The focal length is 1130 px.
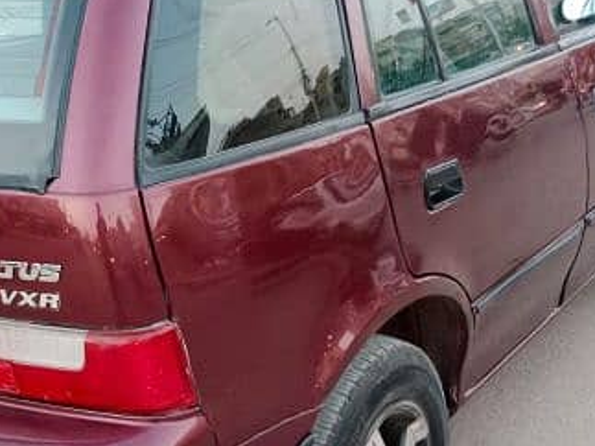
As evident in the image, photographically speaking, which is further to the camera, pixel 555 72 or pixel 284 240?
pixel 555 72

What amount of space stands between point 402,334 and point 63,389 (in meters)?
0.99

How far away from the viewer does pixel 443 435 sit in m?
2.61

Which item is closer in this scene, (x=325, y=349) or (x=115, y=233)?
(x=115, y=233)

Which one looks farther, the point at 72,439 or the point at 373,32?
the point at 373,32

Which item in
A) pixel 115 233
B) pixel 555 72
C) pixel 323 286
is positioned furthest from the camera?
pixel 555 72

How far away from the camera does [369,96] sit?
2355 millimetres

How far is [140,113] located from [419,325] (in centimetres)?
104

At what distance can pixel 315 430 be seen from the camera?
2.14 m

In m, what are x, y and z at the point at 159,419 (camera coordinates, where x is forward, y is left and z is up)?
(1.83, 0.22, -0.32)

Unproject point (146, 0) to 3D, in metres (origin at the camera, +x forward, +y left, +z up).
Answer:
(1.90, 0.26, 0.38)

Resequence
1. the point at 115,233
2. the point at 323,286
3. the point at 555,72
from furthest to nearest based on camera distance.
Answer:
the point at 555,72 → the point at 323,286 → the point at 115,233

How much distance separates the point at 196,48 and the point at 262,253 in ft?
1.25

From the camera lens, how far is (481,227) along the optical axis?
2.69 metres

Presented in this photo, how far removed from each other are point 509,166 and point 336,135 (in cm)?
74

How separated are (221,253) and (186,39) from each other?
388 millimetres

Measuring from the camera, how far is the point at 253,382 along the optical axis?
1.97m

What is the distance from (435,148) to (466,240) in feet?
0.82

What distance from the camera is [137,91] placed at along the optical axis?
1.84m

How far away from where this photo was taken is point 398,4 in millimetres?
2569

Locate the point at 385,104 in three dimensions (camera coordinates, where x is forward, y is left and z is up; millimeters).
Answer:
(2399, -181, 247)

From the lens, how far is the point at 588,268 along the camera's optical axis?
354 cm

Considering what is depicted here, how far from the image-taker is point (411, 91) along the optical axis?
8.23 ft
